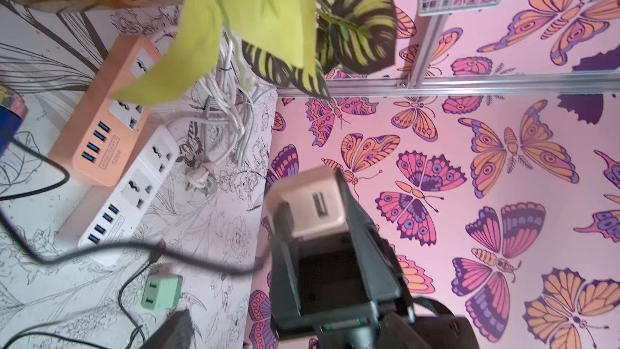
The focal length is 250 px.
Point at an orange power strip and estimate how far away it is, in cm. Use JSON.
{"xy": [93, 145], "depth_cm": 23.7}
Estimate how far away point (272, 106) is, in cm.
75.4
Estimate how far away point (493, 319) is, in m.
0.574
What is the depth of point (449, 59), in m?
0.622
